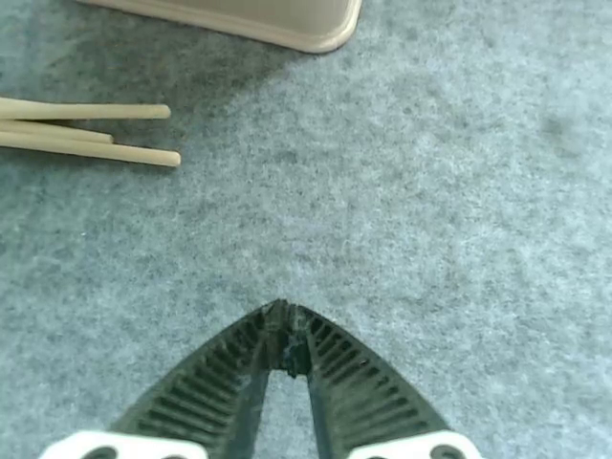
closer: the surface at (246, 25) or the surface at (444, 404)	The surface at (444, 404).
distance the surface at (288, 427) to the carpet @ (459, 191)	0.106 m.
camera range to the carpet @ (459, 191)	0.169 m.
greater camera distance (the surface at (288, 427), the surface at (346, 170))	The surface at (346, 170).
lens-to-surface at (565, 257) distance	0.162 m.
